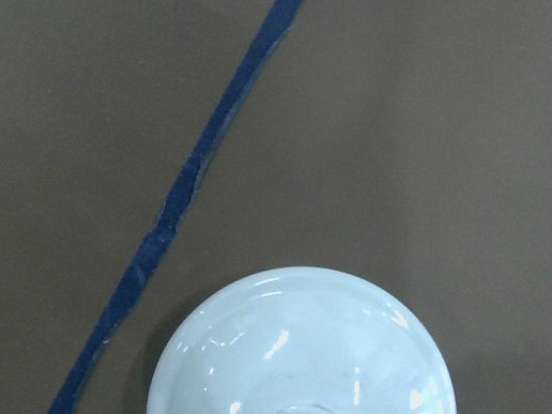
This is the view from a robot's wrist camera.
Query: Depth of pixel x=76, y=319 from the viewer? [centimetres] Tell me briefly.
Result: The distance between the lens and pixel x=76, y=319 is 18.4cm.
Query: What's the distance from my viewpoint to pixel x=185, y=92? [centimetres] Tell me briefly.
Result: Relative to the camera, pixel x=185, y=92 sits at a depth of 18.5cm.
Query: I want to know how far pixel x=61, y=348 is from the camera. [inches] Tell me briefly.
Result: From where the picture was taken, pixel x=61, y=348 is about 7.2in away.
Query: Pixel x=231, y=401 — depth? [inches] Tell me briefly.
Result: Measured from the camera, pixel x=231, y=401 is 6.7in away.
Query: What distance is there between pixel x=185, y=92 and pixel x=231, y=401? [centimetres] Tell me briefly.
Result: In the real scene, pixel x=185, y=92 and pixel x=231, y=401 are separated by 11.1cm, point to point.
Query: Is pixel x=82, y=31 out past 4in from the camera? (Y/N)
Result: Y
